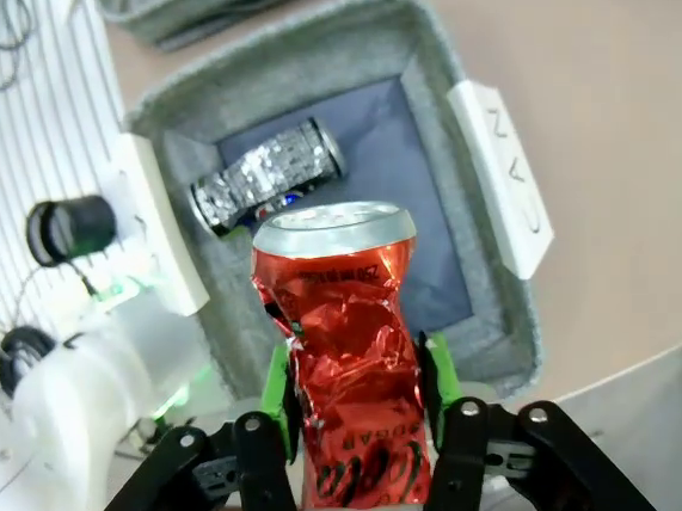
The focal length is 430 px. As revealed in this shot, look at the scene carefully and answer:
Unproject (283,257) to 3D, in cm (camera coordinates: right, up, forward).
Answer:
(-1.8, -0.1, 13.5)

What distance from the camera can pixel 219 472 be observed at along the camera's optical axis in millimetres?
102

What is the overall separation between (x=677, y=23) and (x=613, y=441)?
1.555 m

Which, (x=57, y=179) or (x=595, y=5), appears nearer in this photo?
(x=595, y=5)

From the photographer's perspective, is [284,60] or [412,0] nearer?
[412,0]

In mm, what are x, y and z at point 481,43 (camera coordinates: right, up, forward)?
(118, 178, 323)

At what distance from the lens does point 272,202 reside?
312 mm

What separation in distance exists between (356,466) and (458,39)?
330 mm

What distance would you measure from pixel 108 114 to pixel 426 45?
0.423 metres

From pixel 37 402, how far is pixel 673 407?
1.911 m

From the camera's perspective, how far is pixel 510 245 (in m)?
0.253

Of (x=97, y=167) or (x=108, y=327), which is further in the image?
(x=97, y=167)

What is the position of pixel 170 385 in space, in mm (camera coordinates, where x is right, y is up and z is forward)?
(-195, -147, 455)

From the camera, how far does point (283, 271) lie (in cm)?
13.6

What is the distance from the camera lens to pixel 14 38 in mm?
463

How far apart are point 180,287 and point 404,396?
202 millimetres

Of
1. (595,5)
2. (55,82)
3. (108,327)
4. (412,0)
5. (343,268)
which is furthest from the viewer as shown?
(55,82)

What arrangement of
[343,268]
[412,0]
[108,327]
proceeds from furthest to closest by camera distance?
[108,327]
[412,0]
[343,268]

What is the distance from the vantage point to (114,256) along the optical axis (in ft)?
1.670

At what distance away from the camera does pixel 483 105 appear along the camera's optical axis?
0.879 ft

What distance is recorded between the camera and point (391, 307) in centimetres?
13.7

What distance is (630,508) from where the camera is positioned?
0.066 metres

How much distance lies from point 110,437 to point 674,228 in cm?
56.4
